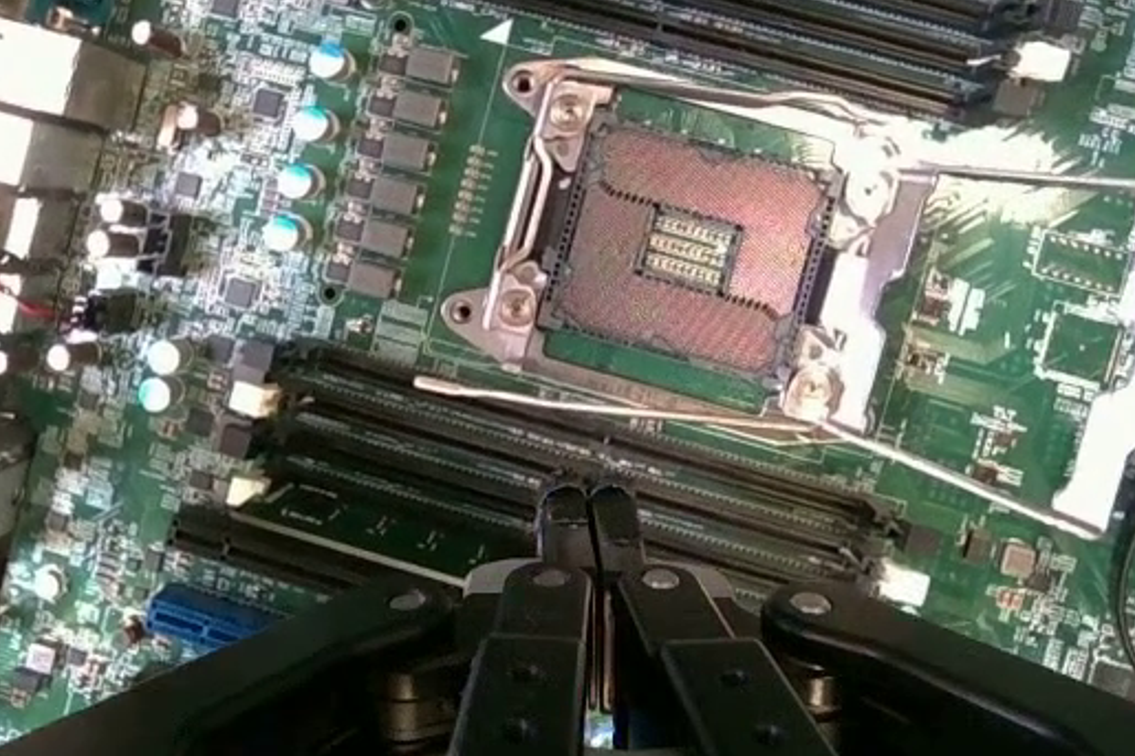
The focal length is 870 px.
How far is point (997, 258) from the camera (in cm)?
19.7
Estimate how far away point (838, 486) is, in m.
0.198
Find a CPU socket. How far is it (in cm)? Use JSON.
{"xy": [693, 254], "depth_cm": 20.1}
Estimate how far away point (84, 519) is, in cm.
21.5
